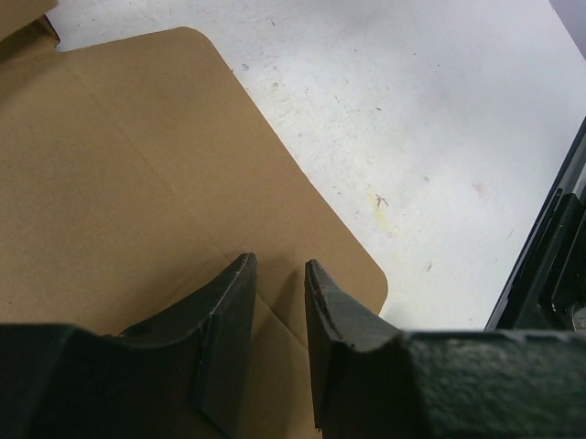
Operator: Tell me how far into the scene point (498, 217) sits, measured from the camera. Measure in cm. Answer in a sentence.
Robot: Point (498, 217) is at a depth of 26 cm.
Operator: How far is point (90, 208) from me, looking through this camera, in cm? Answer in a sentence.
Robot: The camera sees point (90, 208) at a depth of 13 cm.
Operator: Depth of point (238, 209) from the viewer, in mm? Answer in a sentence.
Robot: Measured from the camera, point (238, 209) is 157 mm away.
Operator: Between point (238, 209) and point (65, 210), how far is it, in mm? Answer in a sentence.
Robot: distance from point (65, 210) to point (238, 209) is roughly 65 mm
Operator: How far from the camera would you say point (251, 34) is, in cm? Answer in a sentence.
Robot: Seen from the camera, point (251, 34) lies at a depth of 19 cm.
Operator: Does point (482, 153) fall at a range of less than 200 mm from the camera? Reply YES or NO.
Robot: NO
